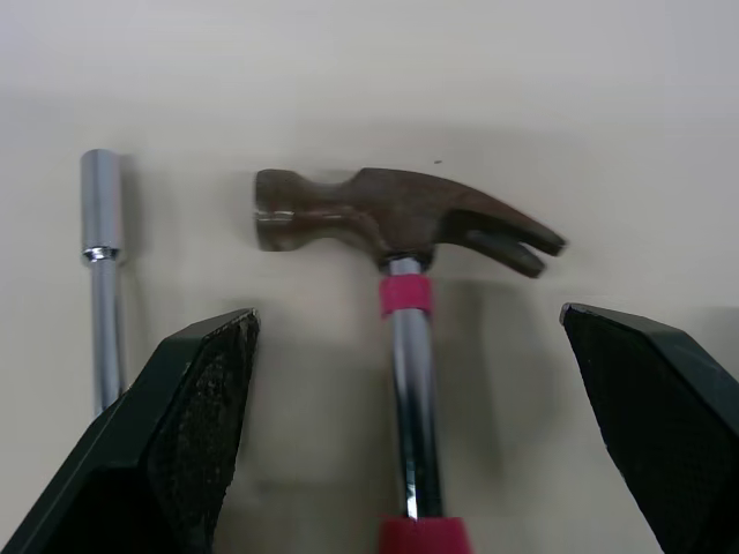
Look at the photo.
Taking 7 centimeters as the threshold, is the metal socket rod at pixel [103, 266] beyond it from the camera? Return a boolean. true
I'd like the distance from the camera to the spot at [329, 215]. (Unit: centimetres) 10 centimeters
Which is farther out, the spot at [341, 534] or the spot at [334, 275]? the spot at [334, 275]
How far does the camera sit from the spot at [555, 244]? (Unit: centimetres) 10 centimeters
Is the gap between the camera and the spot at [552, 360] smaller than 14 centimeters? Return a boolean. true
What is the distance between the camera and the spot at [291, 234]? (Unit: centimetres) 10 centimeters
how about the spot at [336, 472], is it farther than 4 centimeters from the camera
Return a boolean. true
